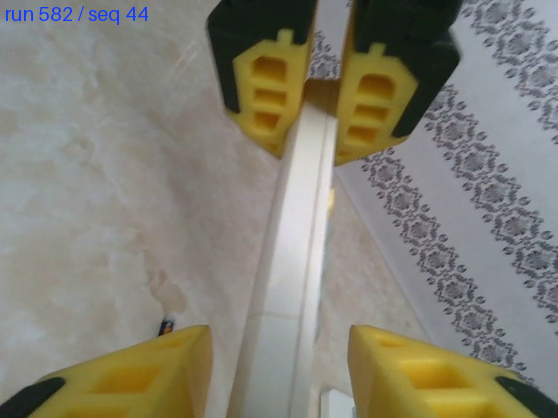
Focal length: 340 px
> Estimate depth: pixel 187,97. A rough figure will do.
433 mm.
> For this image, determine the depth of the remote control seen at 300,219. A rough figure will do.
87 mm.
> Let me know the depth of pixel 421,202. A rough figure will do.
609 mm.
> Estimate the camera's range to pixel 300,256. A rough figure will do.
82 mm.
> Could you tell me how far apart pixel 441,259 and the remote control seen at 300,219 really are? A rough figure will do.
592 mm.
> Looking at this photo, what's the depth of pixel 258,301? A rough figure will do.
78 mm.
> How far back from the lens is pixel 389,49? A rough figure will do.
82 mm.
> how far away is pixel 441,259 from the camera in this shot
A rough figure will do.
602 mm.
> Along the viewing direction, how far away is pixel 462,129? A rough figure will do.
560 mm.
